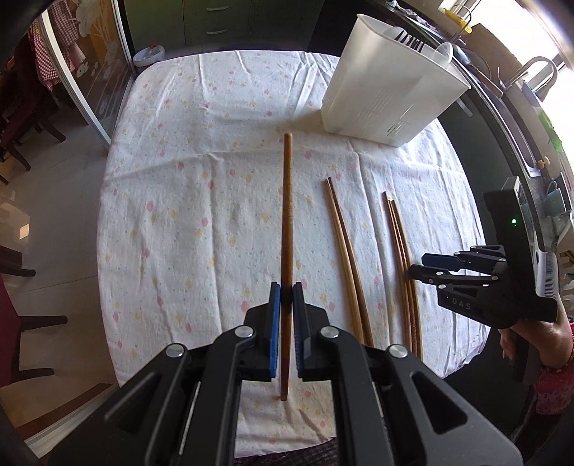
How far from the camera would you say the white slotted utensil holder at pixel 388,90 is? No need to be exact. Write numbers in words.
eighteen centimetres
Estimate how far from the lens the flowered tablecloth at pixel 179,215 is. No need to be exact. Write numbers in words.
twenty-one centimetres
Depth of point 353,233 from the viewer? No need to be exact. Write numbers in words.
twenty-four centimetres
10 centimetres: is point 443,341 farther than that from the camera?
yes
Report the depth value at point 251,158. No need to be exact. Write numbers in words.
twenty-four centimetres
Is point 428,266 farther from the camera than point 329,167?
no
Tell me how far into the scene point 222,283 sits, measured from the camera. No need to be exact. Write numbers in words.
twenty centimetres
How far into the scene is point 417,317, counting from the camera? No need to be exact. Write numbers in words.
twenty-three centimetres
